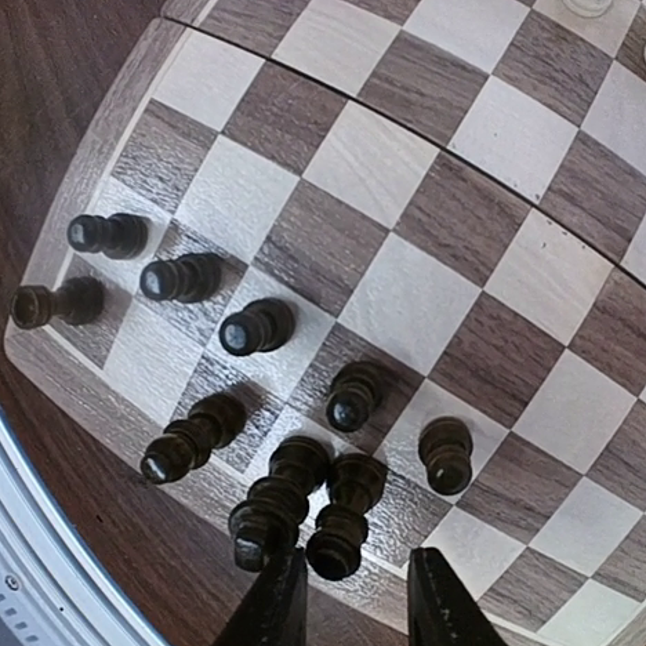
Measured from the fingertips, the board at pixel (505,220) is 99 mm away.
